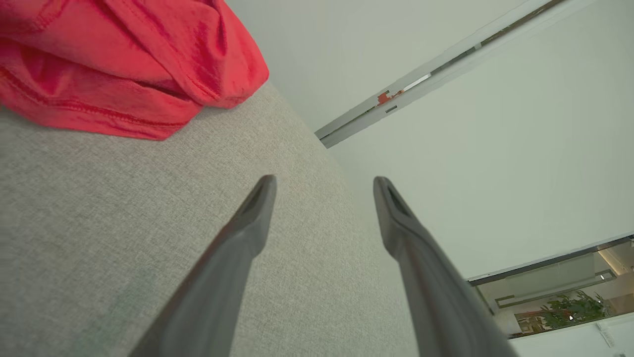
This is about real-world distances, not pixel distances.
Tell me the distance between the spot at pixel (469, 269) and the spot at pixel (488, 137). Answer in a sentence.
The direct distance between the spot at pixel (469, 269) and the spot at pixel (488, 137) works out to 71.3 cm.
In the actual world, the spot at pixel (319, 341) is how far from the spot at pixel (114, 39)? Answer in a sentence.
Between the spot at pixel (319, 341) and the spot at pixel (114, 39), the distance is 28.6 cm.
Estimate how far from the lens the spot at pixel (502, 23) is. Answer in a sentence.
Along the camera's viewing axis, the spot at pixel (502, 23) is 56.7 cm out.
From where the camera stands, is the spot at pixel (488, 137) or the spot at pixel (294, 344) closer? Answer in a sentence.
In this photo, of the spot at pixel (488, 137) and the spot at pixel (294, 344), the one closer to the camera is the spot at pixel (294, 344).
Looking at this photo, what's the depth of the spot at pixel (319, 341)? Answer in a sentence.
Relative to the camera, the spot at pixel (319, 341) sits at a depth of 22.7 cm.
Next: the spot at pixel (458, 171) or the spot at pixel (469, 269), which is closer to the camera? Answer in a sentence.
The nearer to the camera, of the spot at pixel (458, 171) and the spot at pixel (469, 269), is the spot at pixel (458, 171).
